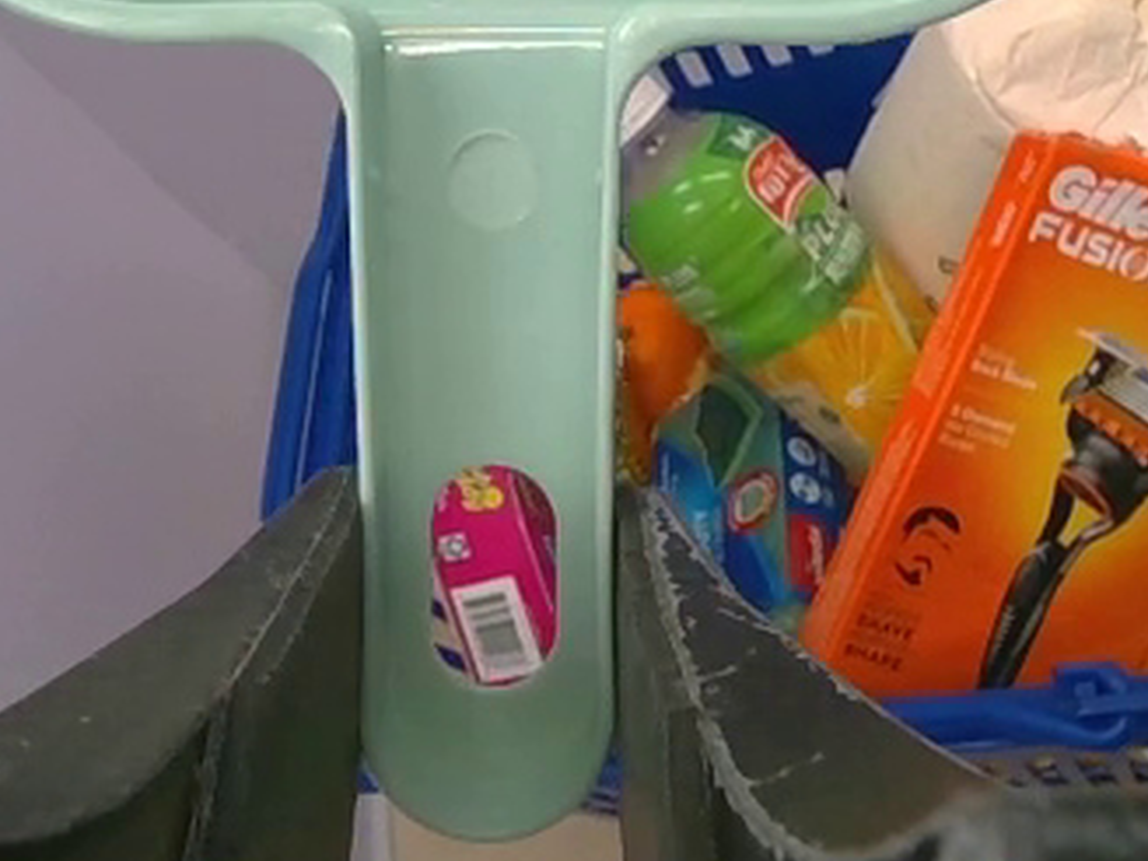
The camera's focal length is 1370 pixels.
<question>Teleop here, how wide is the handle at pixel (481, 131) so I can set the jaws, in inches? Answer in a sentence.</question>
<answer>A grasp on the handle at pixel (481, 131) requires a jaw opening of about 1.0 in.</answer>
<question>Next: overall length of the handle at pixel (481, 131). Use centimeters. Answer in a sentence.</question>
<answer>The overall length of the handle at pixel (481, 131) works out to 8.4 cm.</answer>
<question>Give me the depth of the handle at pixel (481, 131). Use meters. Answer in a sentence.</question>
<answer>The camera sees the handle at pixel (481, 131) at a depth of 0.137 m.</answer>
